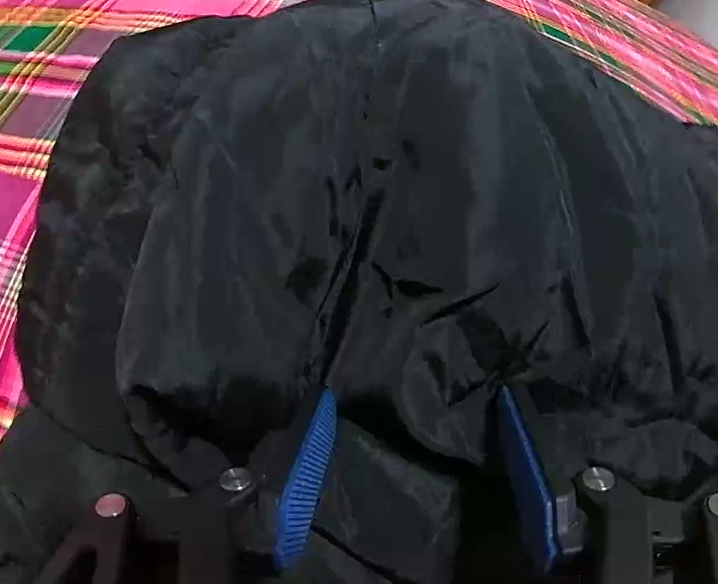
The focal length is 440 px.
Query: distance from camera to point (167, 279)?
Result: 4.0 inches
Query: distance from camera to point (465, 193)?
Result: 4.6 inches
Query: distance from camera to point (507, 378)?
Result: 4.4 inches
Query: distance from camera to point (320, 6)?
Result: 5.6 inches
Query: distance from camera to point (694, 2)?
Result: 55.7 inches
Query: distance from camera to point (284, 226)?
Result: 4.4 inches
